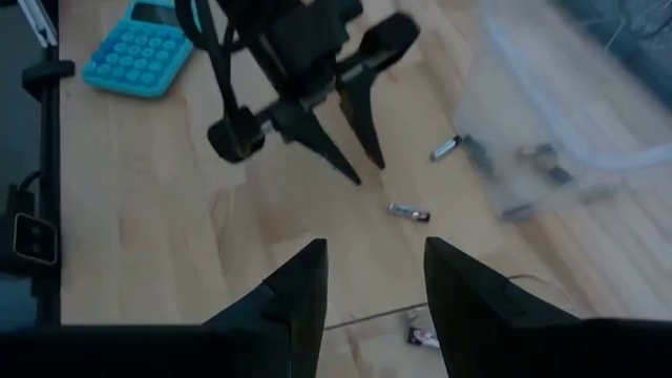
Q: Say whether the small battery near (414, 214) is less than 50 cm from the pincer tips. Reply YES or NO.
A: YES
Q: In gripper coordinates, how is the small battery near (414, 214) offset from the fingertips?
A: 6.6 cm right / 9.1 cm down / 22.6 cm forward
